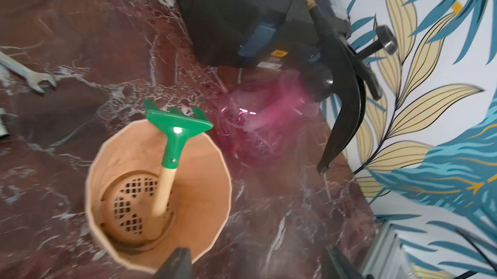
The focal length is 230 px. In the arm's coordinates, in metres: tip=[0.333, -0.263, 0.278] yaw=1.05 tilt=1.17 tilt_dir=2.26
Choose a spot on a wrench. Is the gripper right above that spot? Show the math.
Wrench: at (33, 77)
Going straight down, the gripper lands at: (142, 269)
Offset right in the picture ≈ -0.146 m
Offset up in the picture ≈ 0.192 m
Picture right, in the arm's axes = (cos(yaw), sin(yaw)) = (cos(1.05), sin(1.05)) = (0.498, 0.867)
Picture up, in the arm's axes = (-sin(yaw), cos(yaw)) = (-0.867, 0.498)
Move = offset right × picture right + offset up × picture up = -0.146 × (0.498, 0.867) + 0.192 × (-0.867, 0.498) = (-0.239, -0.031) m
New position = tip + move = (0.333, -0.263) + (-0.239, -0.031) = (0.094, -0.294) m
Length of the move = √((-0.239)² + (-0.031)²) = 0.241 m
Lined up (within 0.02 m)? 0.241 ≥ 0.02, so no
